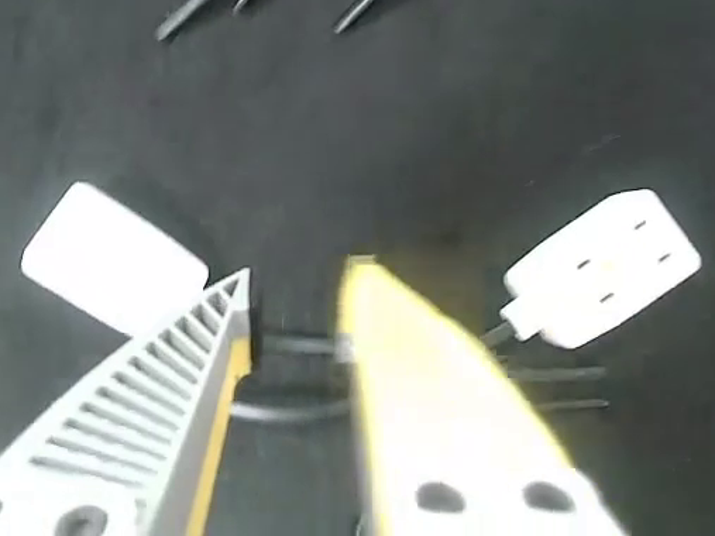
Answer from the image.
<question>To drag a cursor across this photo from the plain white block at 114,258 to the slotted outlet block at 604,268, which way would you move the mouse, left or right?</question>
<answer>right</answer>
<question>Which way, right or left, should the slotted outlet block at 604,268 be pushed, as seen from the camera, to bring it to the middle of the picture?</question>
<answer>left</answer>
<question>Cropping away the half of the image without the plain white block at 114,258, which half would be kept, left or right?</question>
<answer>left</answer>
